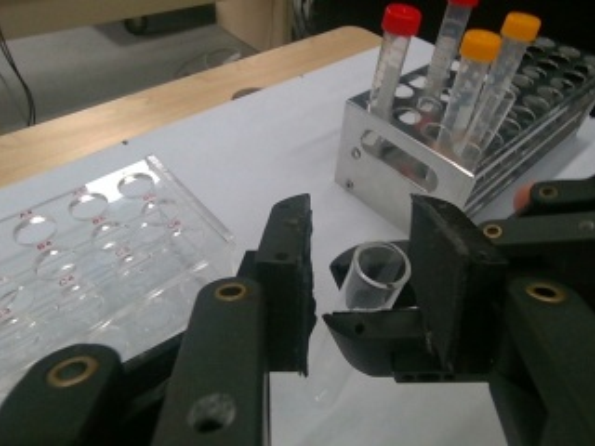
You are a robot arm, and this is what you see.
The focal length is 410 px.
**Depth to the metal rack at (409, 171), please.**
262 mm

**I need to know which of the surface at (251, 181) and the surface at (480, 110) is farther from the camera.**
The surface at (251, 181)

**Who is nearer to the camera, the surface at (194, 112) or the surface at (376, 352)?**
The surface at (376, 352)

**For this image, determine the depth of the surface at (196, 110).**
422 mm

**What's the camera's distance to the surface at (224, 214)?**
296 mm

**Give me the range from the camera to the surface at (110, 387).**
58 mm

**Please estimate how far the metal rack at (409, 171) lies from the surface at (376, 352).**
186 mm

